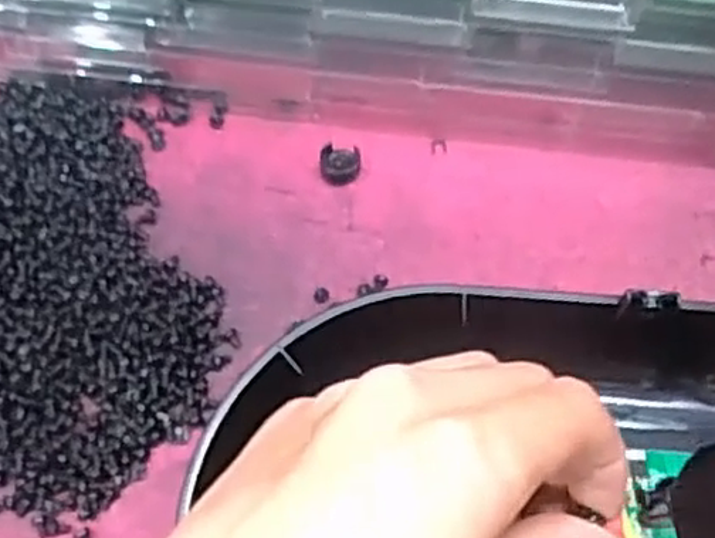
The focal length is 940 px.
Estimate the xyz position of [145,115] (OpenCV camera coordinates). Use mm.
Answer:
(-77, -56, 342)

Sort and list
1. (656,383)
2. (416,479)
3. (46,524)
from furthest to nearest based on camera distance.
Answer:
(656,383) > (46,524) > (416,479)

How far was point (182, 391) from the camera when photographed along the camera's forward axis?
29.3 cm

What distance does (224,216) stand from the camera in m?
0.328

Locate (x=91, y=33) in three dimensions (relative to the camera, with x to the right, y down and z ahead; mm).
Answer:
(-93, -82, 327)

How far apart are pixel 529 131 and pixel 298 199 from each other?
0.300 ft

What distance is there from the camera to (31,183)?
12.23 inches

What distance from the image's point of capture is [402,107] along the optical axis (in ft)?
1.153

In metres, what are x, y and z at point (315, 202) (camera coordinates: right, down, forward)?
(-0.015, -0.024, 0.332)

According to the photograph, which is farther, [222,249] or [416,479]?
[222,249]

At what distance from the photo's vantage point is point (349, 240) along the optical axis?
32.7cm

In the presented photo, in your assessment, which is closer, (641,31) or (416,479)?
(416,479)

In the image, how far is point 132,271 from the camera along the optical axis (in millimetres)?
312

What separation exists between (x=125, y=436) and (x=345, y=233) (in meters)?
0.100

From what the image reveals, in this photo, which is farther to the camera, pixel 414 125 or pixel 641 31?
pixel 414 125

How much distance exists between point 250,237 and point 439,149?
3.05 inches

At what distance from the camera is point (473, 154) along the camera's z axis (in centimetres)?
34.6

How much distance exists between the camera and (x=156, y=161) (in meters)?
0.334

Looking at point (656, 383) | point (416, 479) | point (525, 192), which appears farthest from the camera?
point (525, 192)

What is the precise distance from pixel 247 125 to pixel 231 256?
0.177 ft

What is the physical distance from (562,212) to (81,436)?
18.0 cm

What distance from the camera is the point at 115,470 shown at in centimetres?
28.3

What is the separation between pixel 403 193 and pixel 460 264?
0.034 m
